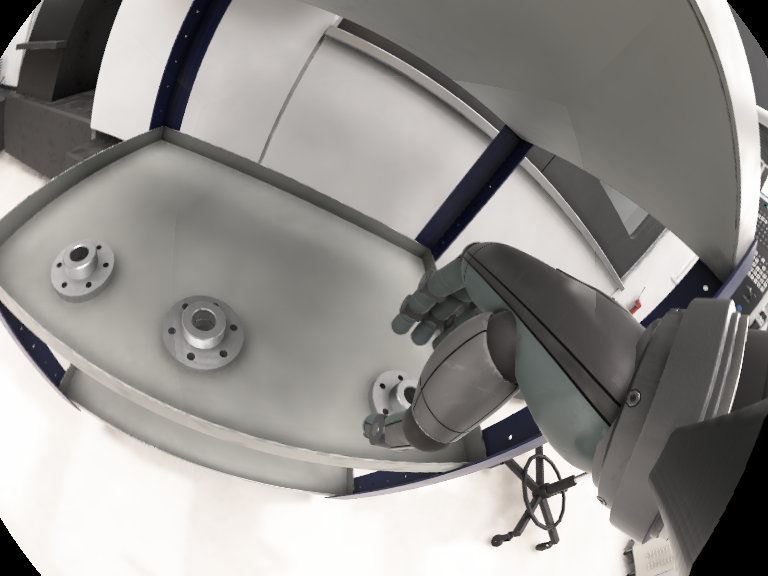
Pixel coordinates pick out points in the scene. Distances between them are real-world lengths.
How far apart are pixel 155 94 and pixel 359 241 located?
0.67 metres

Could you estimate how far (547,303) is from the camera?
0.228 feet

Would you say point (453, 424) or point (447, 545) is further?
point (447, 545)

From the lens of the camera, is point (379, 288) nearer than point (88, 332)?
No

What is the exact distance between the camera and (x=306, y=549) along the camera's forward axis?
0.40 m

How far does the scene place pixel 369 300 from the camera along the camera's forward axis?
1.261 feet

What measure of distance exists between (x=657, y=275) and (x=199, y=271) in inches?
65.78

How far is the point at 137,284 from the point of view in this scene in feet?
0.62

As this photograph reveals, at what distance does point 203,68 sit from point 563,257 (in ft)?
3.81

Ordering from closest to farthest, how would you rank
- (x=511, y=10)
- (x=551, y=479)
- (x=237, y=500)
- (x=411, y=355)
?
(x=511, y=10) < (x=411, y=355) < (x=237, y=500) < (x=551, y=479)

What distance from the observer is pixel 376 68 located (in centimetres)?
42.8

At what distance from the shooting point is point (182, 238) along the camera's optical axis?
26.0 centimetres

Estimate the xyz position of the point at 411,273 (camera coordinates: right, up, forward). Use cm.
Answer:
(5.2, 2.8, 51.1)

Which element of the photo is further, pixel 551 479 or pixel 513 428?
pixel 551 479

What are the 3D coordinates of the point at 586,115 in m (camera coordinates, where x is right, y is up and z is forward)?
(0.162, 0.138, 0.141)

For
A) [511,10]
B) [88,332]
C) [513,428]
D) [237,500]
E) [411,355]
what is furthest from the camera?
[237,500]

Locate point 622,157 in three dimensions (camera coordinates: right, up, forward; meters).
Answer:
(0.200, 0.110, 0.144)

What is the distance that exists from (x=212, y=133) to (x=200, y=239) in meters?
0.41

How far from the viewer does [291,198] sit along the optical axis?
46.0 cm

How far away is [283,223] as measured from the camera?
39.5cm

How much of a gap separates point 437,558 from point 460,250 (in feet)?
3.10

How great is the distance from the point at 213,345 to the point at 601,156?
0.40m

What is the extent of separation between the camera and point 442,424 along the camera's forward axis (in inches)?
3.65
